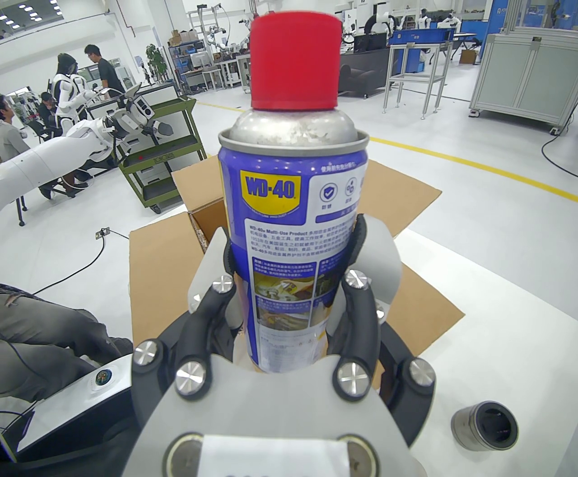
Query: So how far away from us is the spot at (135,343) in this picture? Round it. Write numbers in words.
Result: Twenty-six centimetres
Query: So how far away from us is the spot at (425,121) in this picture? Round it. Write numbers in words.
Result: Two hundred sixty-five centimetres
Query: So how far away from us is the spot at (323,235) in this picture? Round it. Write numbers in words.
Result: Nine centimetres
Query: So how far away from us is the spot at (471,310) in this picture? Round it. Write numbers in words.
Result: Thirty-six centimetres
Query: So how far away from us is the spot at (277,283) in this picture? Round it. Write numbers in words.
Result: Ten centimetres
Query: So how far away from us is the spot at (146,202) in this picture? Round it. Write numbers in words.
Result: One hundred seventy-seven centimetres
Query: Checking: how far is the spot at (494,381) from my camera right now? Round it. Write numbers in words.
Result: Twenty-eight centimetres
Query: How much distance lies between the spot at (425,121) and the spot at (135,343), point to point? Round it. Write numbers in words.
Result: Three hundred fifty-one centimetres
